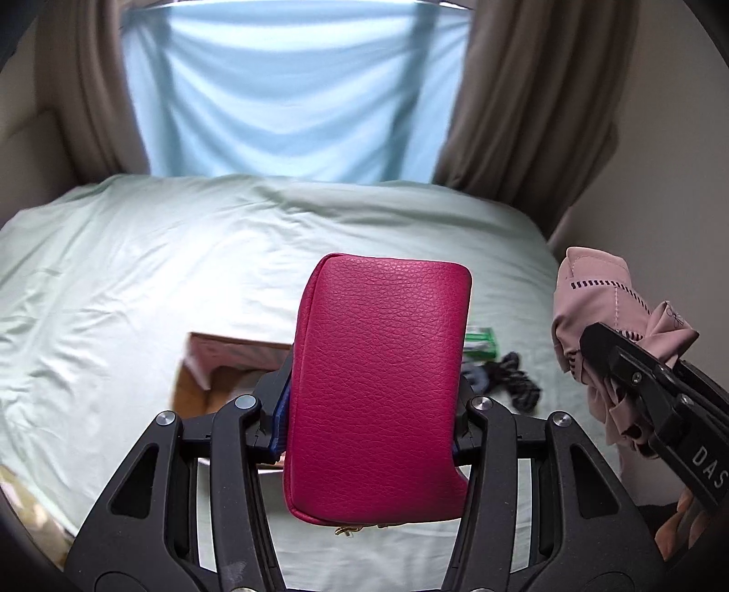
Prompt: The point at (x=423, y=190): how much farther than the point at (x=572, y=292)?
1. 130 millimetres
2. 631 millimetres
3. 372 millimetres
4. 220 millimetres
Response: 2

Prompt: The point at (x=562, y=374): how much farther than the point at (x=520, y=399)?
1. 100 millimetres
2. 63 millimetres
3. 25 millimetres
4. 40 millimetres
Response: 2

Prompt: The point at (x=536, y=258): how much farther than the point at (x=144, y=278)?
1. 209 millimetres
2. 96 millimetres
Response: 1

Prompt: Guess how far the point at (x=186, y=84) is from the lens.
1. 2624 millimetres
2. 1292 millimetres
3. 636 millimetres
Response: 3

